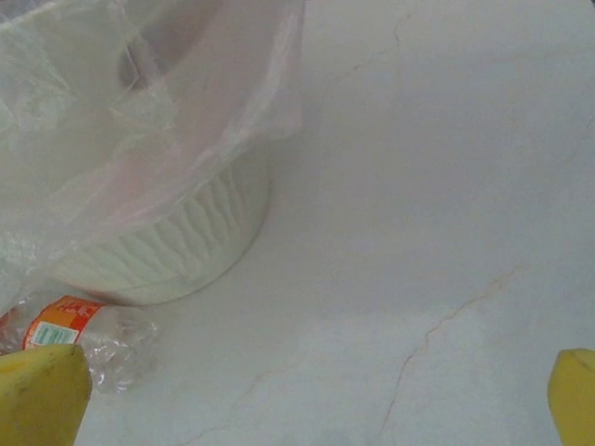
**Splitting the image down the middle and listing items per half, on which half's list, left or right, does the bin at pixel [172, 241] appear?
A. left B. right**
A.

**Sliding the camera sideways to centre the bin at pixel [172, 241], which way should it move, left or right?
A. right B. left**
B.

